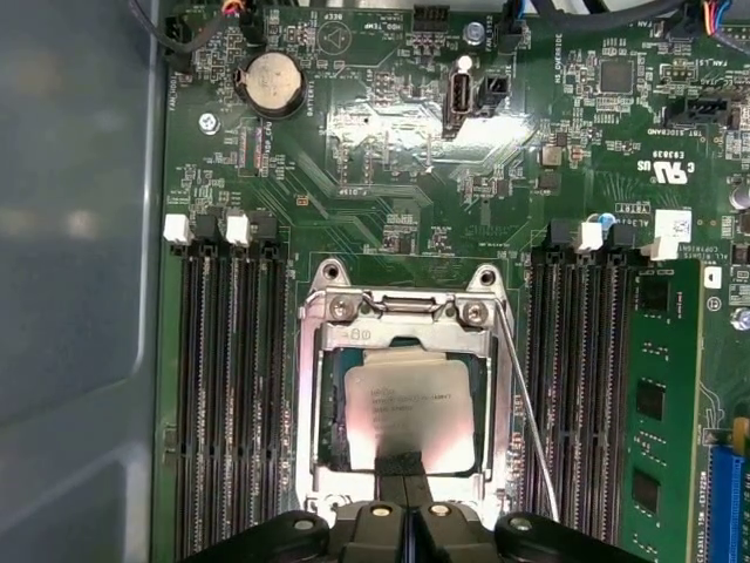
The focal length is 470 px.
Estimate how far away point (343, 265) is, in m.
0.17
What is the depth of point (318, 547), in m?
0.10
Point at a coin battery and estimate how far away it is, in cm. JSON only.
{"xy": [271, 82], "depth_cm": 16.2}
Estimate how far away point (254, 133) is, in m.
0.17
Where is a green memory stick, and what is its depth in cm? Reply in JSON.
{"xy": [650, 404], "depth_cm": 14.8}
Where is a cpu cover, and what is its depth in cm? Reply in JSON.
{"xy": [311, 404], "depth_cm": 16.6}
